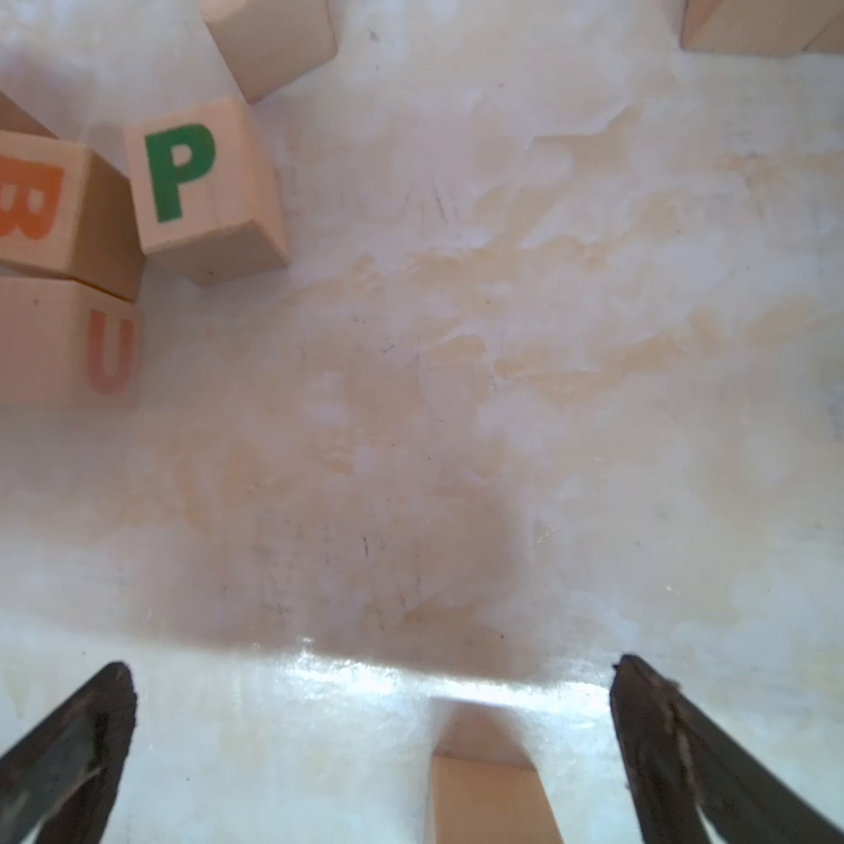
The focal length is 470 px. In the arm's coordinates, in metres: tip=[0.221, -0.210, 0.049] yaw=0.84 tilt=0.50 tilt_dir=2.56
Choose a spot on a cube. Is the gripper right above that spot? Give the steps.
Cube: pixel (202, 171)
Where the gripper would land: (376, 608)
Offset right in the image ≈ -0.038 m
Offset up in the image ≈ 0.103 m
Image right, in the arm's axes = (cos(yaw), sin(yaw)) = (cos(0.84), sin(0.84)) = (0.667, 0.745)
Image up, in the arm's axes = (-sin(yaw), cos(yaw)) = (-0.745, 0.667)
Move = offset right × image right + offset up × image up = -0.038 × (0.667, 0.745) + 0.103 × (-0.745, 0.667) = (-0.102, 0.040) m
New position = tip + move = (0.221, -0.210) + (-0.102, 0.040) = (0.119, -0.170) m
Length of the move = √((-0.102)² + 0.040²) = 0.110 m
Lined up (within 0.02 m)? 0.110 ≥ 0.02, so no
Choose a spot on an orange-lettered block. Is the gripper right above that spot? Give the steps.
Orange-lettered block: pixel (52, 344)
Where the gripper would land: (376, 608)
Offset right in the image ≈ -0.075 m
Offset up in the image ≈ 0.066 m
Image right, in the arm's axes = (cos(yaw), sin(yaw)) = (cos(0.84), sin(0.84)) = (0.667, 0.745)
Image up, in the arm's axes = (-sin(yaw), cos(yaw)) = (-0.745, 0.667)
Move = offset right × image right + offset up × image up = -0.075 × (0.667, 0.745) + 0.066 × (-0.745, 0.667) = (-0.099, -0.012) m
New position = tip + move = (0.221, -0.210) + (-0.099, -0.012) = (0.122, -0.222) m
Length of the move = √((-0.099)² + (-0.012)²) = 0.100 m
Lined up (within 0.02 m)? 0.100 ≥ 0.02, so no
